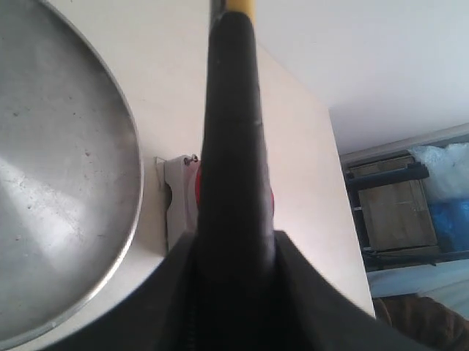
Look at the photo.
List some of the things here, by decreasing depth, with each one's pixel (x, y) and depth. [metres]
1. clear plastic bag: [448, 167]; 3.530 m
2. blue plastic container: [451, 220]; 3.474 m
3. round metal pan: [71, 172]; 0.233 m

